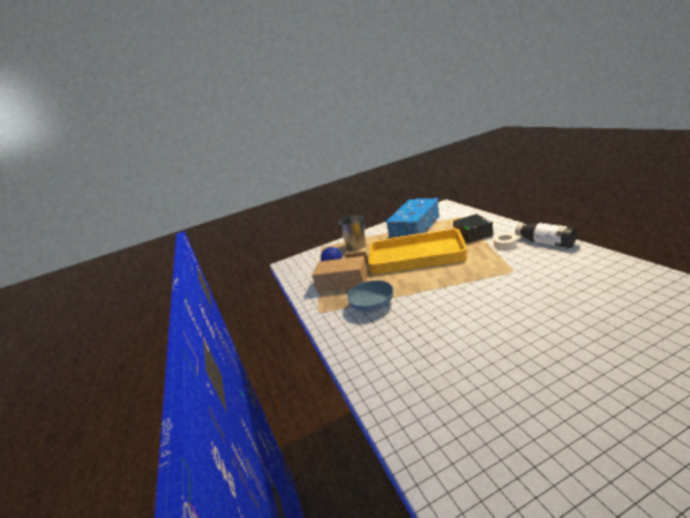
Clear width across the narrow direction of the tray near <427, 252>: 125 mm
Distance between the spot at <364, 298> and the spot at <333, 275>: 97 mm
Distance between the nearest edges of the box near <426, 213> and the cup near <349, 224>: 60 mm
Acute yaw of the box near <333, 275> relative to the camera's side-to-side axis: 10°
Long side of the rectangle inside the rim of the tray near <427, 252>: 221 mm
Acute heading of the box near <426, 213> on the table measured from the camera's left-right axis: 59°
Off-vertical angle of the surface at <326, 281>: 1°
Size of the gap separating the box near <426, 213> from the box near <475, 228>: 76 mm
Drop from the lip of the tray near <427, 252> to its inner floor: 23 mm
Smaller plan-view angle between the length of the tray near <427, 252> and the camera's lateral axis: 6°
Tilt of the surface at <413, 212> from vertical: 89°
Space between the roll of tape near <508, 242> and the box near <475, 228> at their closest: 33 mm
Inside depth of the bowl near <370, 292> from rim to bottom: 26 mm
